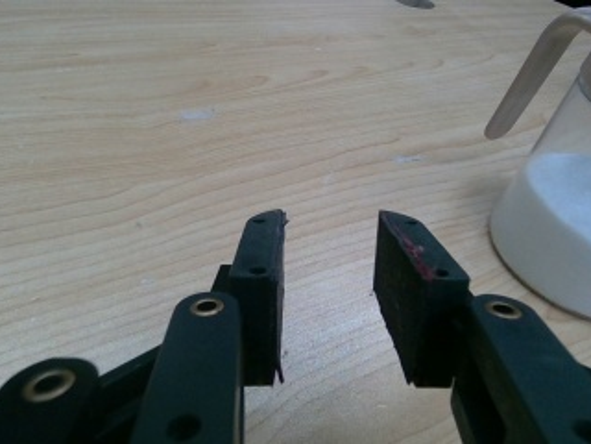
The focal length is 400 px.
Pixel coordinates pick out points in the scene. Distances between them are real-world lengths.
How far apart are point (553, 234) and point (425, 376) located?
0.115 m

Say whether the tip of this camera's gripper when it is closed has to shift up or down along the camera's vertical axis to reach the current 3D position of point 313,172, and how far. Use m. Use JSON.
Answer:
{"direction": "up", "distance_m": 0.033}

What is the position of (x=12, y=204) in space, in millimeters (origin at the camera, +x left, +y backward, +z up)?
(122, -170, 8)

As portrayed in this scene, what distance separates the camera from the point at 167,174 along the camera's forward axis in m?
0.197

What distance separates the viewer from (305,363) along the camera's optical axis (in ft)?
0.447

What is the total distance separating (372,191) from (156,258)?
0.111 metres

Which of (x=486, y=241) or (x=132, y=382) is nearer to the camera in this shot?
(x=132, y=382)

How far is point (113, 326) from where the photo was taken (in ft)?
0.449

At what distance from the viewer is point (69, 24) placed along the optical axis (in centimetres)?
30.6

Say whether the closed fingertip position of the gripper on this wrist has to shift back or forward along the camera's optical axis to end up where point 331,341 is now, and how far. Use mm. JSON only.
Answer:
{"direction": "forward", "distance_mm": 30}

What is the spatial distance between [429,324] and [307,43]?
0.314m

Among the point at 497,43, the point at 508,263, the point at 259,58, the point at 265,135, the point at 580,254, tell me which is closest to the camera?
the point at 580,254

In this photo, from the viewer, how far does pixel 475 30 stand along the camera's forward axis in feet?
1.396

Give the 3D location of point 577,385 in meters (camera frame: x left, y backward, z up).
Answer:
(-0.037, -0.052, -0.021)

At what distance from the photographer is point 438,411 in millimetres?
130

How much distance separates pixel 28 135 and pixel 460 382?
226 millimetres

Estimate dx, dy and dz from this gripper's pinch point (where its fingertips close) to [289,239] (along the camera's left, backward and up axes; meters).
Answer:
(0.012, -0.063, 0.000)

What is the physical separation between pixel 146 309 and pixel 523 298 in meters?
0.152

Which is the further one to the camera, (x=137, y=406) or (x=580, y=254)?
(x=580, y=254)

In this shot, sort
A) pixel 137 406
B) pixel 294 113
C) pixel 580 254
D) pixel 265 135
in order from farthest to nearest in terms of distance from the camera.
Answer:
pixel 294 113 → pixel 265 135 → pixel 580 254 → pixel 137 406

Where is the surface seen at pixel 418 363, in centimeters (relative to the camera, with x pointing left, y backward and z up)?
(-2.4, -7.7, -2.7)

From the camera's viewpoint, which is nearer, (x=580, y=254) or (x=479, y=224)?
(x=580, y=254)

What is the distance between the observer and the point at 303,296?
15.6 cm

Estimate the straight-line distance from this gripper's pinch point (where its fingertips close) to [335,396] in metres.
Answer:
0.051

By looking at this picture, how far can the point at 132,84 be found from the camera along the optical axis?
10.01 inches

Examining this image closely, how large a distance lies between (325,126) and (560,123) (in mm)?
125

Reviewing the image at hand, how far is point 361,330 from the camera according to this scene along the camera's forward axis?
14.8cm
